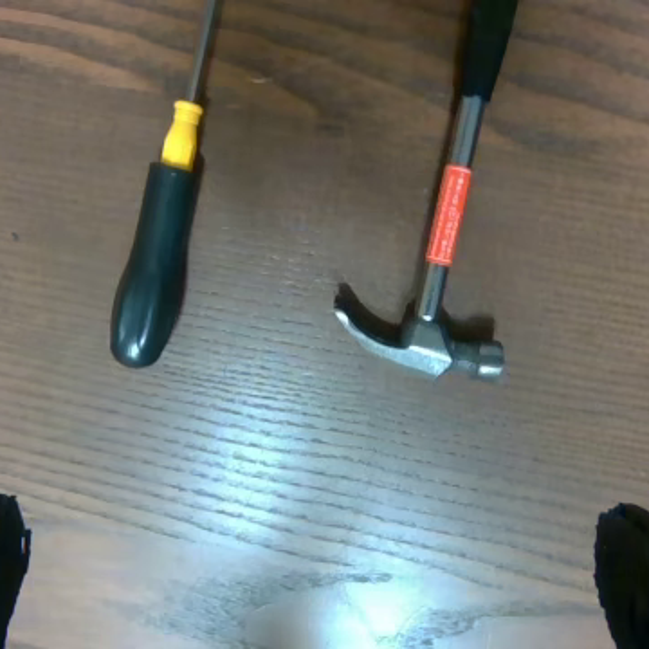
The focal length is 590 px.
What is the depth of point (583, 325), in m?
0.23
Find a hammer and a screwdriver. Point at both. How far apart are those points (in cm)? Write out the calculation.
Hammer: pixel (419, 343), depth ≈ 21.8 cm
Screwdriver: pixel (150, 291), depth ≈ 21.5 cm
Offset in the image plane ≈ 10.1 cm
Depth offset = 21.8 - 21.5 = 0.3 cm
Distance = √(offset in the image plane² + depth offset²) = √(10.1² + 0.3²) = 10.1 cm
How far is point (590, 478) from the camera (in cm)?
24.1
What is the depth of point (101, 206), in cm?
22.8
